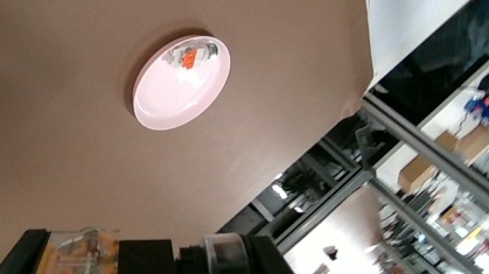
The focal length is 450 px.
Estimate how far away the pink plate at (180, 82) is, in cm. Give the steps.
Actual span: about 17.4 cm
Opposite edges: (140, 121), (219, 42)
Span in the image = sqrt((219 - 140)^2 + (121 - 42)^2) = 112 px
Distance = focal length * actual span / span in the image = 450 * 17.4 / 112 = 69.9 cm
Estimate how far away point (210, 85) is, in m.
0.762
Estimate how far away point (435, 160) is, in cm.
103.9
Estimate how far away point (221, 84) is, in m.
0.768
